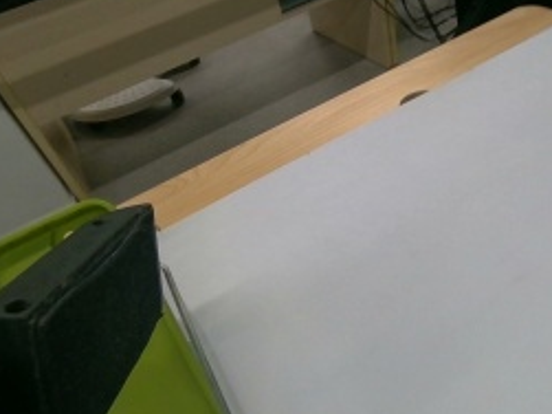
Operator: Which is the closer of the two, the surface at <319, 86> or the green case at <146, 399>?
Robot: the green case at <146, 399>
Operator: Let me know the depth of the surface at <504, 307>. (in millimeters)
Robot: approximately 281mm
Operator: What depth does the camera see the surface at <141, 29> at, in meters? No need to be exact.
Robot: approximately 1.30m
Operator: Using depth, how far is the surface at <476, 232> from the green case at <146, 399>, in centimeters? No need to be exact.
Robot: approximately 24cm
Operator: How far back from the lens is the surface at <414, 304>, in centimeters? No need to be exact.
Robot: approximately 30cm
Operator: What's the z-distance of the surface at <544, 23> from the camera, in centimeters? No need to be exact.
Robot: approximately 54cm
